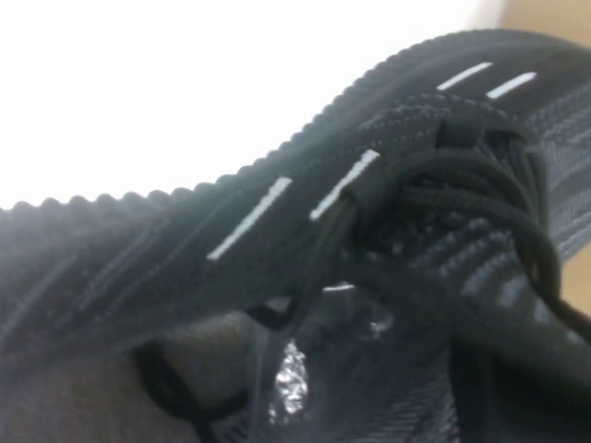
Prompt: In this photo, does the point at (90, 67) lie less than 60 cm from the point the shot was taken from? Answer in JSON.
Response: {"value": true}

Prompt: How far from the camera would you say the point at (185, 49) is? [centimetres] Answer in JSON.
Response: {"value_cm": 28.0}

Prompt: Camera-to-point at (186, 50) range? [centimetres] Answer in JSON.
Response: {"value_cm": 28.0}

